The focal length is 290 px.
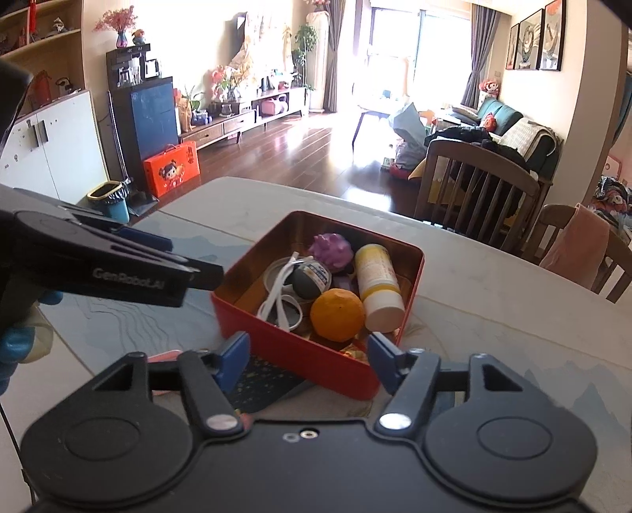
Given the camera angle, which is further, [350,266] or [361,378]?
[350,266]

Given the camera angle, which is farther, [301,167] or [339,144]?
[339,144]

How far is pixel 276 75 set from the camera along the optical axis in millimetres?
3243

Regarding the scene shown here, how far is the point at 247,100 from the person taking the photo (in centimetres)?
283.5

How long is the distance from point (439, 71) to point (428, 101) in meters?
0.544

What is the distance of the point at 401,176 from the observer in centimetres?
231.8

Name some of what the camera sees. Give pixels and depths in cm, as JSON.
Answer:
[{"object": "purple toy", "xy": [331, 246], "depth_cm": 34.0}, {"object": "red tin", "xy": [277, 341], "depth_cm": 24.9}]

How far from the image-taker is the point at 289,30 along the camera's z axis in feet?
10.073

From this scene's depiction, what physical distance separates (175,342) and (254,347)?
0.093 meters

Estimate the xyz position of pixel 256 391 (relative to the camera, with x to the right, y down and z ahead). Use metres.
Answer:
(-0.051, 0.115, 0.258)

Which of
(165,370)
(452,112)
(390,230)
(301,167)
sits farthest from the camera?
(452,112)

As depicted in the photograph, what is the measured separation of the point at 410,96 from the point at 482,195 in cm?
372.0

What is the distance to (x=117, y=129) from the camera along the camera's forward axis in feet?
5.443

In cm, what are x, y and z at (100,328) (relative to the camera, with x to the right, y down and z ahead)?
(-26.1, 7.3, 29.0)

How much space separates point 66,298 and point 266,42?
12.349 feet

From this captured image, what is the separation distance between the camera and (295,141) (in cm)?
308.3

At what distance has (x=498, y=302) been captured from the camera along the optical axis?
1.155 feet

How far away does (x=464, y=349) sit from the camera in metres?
0.297
